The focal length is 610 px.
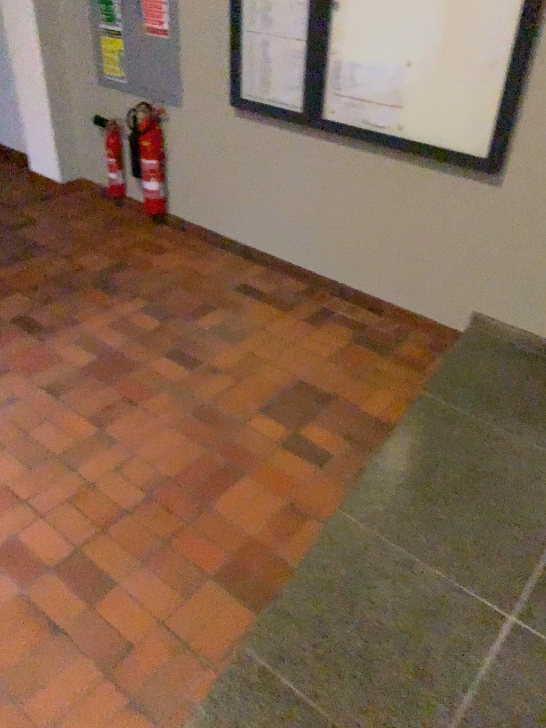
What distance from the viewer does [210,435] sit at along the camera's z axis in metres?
2.44

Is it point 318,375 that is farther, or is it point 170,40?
point 170,40

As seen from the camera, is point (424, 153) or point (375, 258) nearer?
point (424, 153)

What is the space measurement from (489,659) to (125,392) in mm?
1727

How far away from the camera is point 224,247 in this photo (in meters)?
3.81

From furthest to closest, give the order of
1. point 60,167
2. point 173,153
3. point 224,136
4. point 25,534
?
point 60,167 → point 173,153 → point 224,136 → point 25,534

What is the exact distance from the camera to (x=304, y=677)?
1.51 m

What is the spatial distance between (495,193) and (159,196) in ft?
7.12

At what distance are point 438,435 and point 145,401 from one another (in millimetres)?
1212

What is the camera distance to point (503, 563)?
1802 mm

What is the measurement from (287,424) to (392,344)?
31.3 inches

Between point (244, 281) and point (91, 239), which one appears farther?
point (91, 239)

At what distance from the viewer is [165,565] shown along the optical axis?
6.36 ft

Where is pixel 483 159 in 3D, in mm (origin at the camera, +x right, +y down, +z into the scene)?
(897, -835, 2578)

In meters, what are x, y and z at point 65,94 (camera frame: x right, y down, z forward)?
(-1.41, -1.79, 4.14)

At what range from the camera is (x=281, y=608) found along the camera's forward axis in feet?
5.45

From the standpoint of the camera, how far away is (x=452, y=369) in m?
2.60

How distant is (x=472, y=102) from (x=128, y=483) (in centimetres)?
205

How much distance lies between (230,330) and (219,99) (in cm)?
137

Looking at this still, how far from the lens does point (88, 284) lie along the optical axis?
3.40 m

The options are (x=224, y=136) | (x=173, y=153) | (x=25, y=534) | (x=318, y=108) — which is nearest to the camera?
(x=25, y=534)

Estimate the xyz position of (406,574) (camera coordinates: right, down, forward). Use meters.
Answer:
(0.39, 0.63, 1.76)

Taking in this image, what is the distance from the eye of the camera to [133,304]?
128 inches
